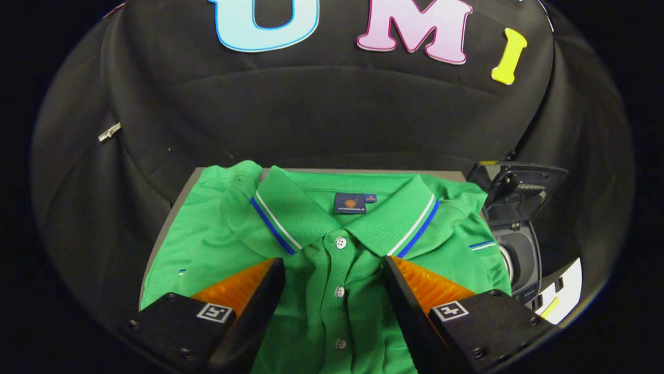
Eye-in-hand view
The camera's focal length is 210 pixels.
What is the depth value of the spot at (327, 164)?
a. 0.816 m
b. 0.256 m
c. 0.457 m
a
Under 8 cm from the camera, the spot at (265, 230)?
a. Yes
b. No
b
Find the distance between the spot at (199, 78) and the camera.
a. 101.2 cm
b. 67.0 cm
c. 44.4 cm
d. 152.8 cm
c
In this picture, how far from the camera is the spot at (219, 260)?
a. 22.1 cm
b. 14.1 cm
b
